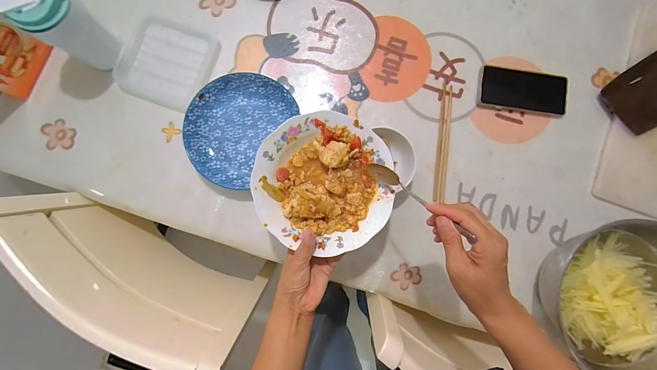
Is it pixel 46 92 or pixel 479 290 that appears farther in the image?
pixel 46 92

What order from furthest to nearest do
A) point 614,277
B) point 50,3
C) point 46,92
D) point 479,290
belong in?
point 46,92 > point 614,277 > point 50,3 > point 479,290

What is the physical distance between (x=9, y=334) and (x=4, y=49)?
0.559 metres

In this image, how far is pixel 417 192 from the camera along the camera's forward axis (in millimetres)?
528

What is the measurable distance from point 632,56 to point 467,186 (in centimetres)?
39.2

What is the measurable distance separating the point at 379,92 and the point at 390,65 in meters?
0.055

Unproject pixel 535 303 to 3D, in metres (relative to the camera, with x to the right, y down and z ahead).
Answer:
(0.360, 0.207, 0.490)

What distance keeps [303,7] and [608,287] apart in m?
0.709

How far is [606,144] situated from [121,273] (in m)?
0.898

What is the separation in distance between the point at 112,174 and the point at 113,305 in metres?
0.221

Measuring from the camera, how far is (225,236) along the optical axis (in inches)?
19.88

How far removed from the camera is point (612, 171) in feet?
1.668

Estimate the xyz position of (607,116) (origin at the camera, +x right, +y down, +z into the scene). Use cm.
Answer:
(51.0, -12.4, 51.5)

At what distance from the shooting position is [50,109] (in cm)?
51.5

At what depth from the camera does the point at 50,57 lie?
1.668 ft

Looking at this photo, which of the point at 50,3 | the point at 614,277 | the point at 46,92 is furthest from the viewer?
the point at 46,92

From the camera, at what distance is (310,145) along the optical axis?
0.412m

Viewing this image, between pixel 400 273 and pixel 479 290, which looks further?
pixel 400 273

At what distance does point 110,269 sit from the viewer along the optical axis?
0.485 meters

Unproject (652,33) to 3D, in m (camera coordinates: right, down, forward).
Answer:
(0.594, -0.278, 0.516)

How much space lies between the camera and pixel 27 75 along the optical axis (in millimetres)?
500

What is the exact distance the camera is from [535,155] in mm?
523
